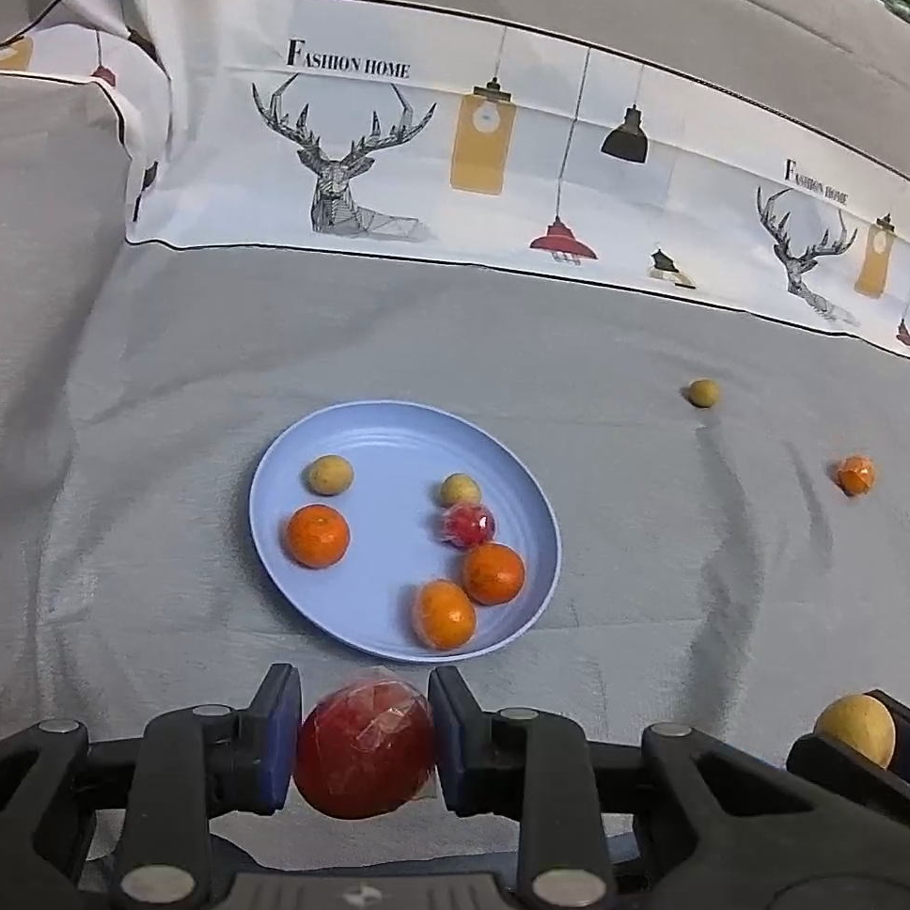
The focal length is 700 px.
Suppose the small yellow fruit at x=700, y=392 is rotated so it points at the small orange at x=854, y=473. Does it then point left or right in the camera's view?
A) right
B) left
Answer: A)
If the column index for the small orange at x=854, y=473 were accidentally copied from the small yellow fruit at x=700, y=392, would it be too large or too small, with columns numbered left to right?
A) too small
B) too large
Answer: A)
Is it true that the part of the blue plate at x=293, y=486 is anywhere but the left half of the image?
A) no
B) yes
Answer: A)
